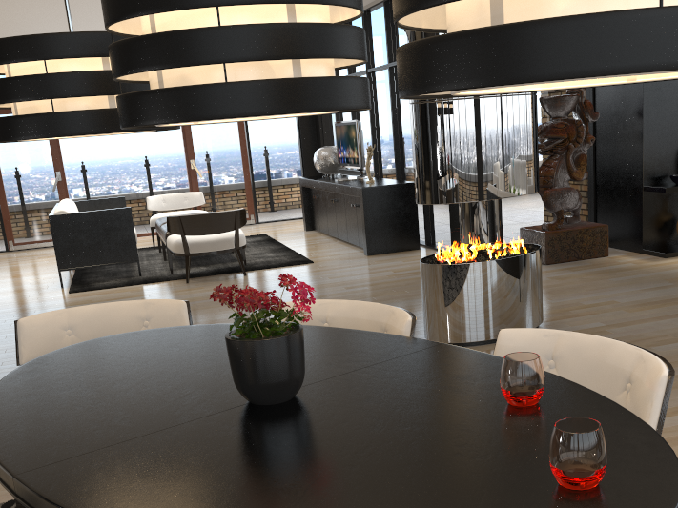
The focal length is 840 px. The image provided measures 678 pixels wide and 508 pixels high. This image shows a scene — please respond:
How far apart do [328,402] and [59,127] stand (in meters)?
1.06

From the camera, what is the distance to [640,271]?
279 inches

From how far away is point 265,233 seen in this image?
1196 centimetres

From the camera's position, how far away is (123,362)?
2.48 m

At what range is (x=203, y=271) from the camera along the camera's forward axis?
29.8 ft

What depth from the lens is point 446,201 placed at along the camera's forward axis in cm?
505

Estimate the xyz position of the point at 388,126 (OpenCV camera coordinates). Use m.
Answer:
(0.61, -1.54, 10.49)

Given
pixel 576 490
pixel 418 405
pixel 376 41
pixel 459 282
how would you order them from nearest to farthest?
pixel 576 490, pixel 418 405, pixel 459 282, pixel 376 41

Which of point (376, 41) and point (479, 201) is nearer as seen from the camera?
point (479, 201)

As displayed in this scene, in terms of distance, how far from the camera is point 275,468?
62.0 inches

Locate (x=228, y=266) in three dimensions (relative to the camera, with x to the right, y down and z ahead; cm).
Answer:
(-120, 14, 927)

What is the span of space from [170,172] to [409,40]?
10461mm

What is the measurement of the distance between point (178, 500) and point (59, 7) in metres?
11.6

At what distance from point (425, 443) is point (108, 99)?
138 centimetres

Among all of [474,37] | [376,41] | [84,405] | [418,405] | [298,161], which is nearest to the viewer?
[474,37]

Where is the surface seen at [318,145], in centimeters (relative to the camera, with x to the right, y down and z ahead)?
(-31, -169, 1353)

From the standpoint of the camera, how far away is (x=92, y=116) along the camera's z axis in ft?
7.68

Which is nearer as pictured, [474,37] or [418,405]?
[474,37]

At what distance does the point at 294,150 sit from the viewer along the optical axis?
44.7 ft

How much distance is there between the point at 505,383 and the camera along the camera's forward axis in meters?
1.78

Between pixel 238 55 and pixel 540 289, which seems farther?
pixel 540 289

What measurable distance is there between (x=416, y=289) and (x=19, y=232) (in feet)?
25.0

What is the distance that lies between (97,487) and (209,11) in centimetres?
92
